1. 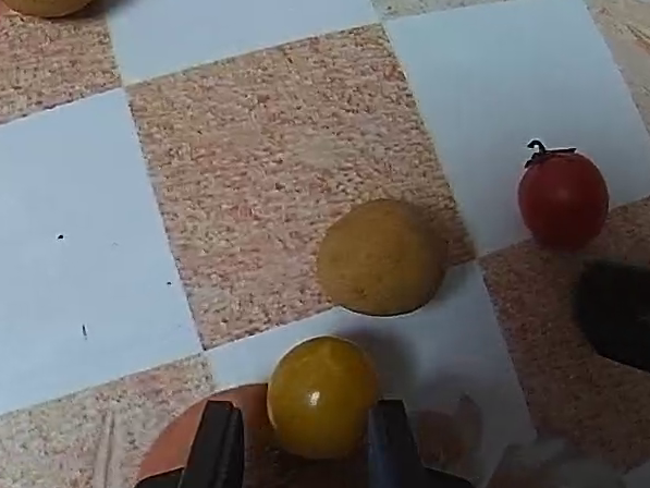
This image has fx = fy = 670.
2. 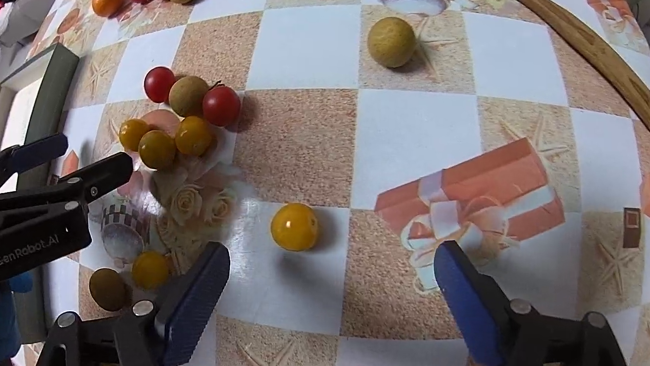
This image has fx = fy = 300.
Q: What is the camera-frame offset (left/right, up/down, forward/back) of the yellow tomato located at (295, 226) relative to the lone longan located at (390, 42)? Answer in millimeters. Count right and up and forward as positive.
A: [-45, -88, -12]
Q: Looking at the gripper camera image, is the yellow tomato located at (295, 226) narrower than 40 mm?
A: Yes.
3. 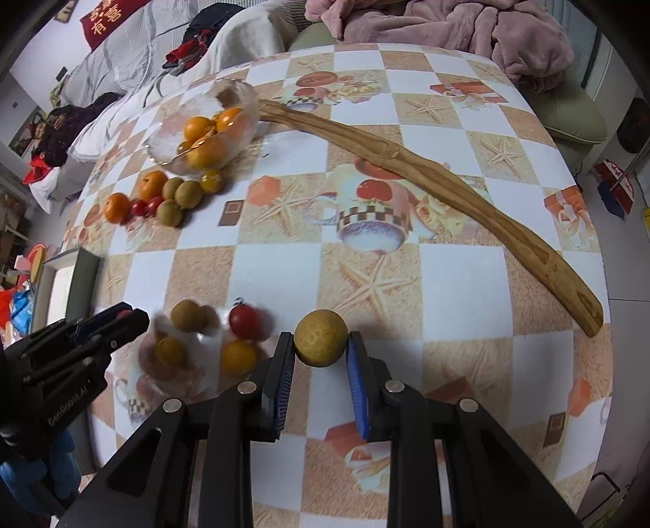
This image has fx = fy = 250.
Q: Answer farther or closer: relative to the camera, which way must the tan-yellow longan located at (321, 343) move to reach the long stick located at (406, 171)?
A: farther
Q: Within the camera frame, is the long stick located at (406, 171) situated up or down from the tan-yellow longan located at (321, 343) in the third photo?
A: up
